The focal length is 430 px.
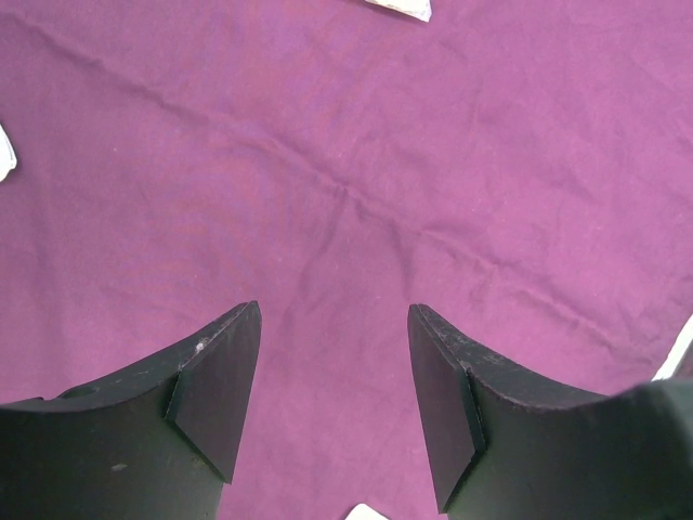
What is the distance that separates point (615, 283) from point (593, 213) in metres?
0.06

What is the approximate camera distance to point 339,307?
298 mm

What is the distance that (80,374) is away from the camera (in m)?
0.28

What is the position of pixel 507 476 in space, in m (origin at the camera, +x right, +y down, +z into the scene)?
(0.024, 0.032, 0.063)

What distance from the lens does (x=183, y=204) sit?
0.871ft

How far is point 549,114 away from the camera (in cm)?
29.7

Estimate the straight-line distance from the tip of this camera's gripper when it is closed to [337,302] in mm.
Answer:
148

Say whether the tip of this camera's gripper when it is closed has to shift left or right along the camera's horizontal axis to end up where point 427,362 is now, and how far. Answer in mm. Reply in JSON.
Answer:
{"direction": "right", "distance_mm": 27}

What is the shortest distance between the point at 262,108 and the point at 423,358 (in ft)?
0.66

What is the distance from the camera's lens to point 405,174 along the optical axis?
0.943ft

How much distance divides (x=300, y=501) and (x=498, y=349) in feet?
0.63

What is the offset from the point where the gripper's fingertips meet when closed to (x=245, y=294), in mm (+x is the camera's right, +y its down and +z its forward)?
(-64, 3, 135)

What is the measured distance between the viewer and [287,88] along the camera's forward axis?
26.2 centimetres

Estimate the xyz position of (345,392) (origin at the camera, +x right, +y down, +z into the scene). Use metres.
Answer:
(-0.003, 0.094, 0.313)

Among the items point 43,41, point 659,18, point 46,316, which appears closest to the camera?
point 43,41

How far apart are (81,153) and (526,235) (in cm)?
30.1

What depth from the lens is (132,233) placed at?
0.865 feet

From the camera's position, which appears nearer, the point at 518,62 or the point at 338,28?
the point at 338,28

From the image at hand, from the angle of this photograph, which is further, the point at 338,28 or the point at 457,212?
the point at 457,212

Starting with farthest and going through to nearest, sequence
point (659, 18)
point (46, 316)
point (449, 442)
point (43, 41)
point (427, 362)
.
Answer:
point (659, 18), point (46, 316), point (43, 41), point (427, 362), point (449, 442)

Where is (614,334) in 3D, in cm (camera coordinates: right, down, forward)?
(21.8, 5.6, 34.5)

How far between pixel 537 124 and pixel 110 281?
307mm

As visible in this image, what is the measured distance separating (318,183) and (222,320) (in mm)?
170

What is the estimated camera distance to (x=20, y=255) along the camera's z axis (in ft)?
0.84

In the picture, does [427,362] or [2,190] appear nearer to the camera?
[427,362]

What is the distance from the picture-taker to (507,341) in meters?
0.33

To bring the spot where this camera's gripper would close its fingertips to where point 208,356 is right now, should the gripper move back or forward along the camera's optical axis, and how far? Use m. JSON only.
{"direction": "back", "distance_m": 0.053}
